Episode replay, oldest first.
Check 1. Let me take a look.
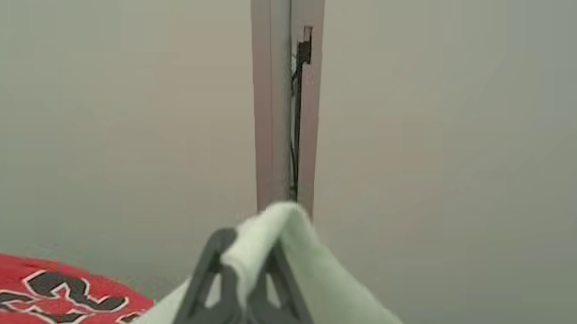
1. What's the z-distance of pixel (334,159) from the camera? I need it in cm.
50.1 centimetres
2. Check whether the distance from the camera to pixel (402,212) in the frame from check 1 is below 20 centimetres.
No
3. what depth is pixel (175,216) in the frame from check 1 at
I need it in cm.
57.3 centimetres
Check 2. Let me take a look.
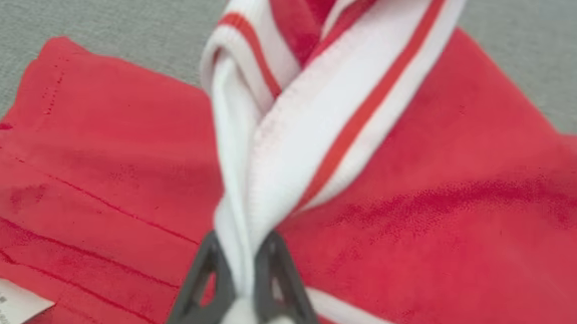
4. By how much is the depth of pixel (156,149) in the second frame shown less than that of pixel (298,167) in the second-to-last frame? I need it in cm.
31.7 centimetres
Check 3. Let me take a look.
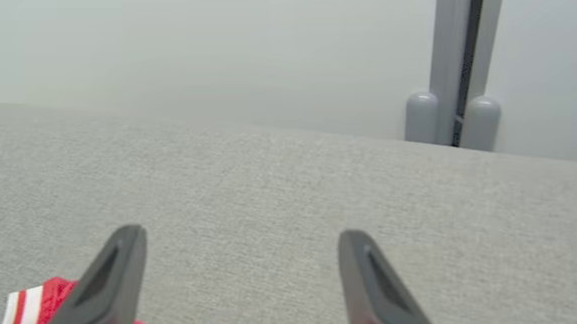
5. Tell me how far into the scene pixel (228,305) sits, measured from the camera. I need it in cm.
26.7 centimetres
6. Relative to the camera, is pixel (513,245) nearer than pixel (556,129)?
Yes
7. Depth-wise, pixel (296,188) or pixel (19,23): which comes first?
Pixel (296,188)
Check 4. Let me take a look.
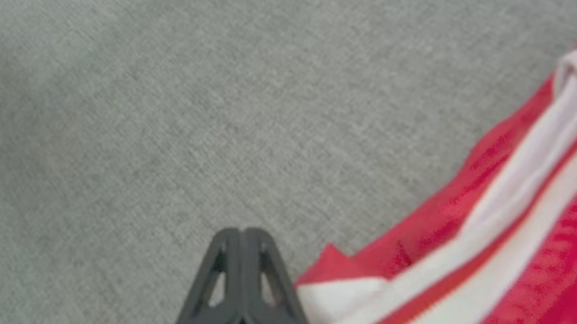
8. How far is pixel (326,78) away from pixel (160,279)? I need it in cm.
8.2 centimetres
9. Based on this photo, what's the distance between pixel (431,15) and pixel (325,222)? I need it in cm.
8.1 centimetres
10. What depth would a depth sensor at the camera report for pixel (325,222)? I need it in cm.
13.5 centimetres
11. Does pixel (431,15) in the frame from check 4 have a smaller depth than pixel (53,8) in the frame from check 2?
Yes
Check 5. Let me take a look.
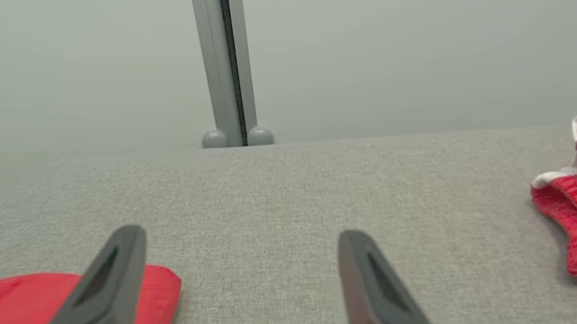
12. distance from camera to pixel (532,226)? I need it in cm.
31.3 centimetres
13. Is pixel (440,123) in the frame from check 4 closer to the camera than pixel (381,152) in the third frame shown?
Yes
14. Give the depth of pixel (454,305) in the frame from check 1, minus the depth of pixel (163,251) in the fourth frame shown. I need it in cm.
38.3 centimetres
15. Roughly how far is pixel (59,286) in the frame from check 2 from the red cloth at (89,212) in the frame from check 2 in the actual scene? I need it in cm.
3.1 centimetres
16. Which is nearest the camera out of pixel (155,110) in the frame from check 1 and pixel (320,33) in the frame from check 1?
Pixel (320,33) in the frame from check 1
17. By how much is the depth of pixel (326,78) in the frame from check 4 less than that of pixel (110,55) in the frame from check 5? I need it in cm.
53.9 centimetres
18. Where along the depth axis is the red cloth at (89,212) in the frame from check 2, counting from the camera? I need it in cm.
18.8 centimetres
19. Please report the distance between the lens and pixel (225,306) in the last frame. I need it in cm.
26.4 centimetres
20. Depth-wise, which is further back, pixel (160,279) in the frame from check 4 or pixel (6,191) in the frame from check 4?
Pixel (6,191) in the frame from check 4
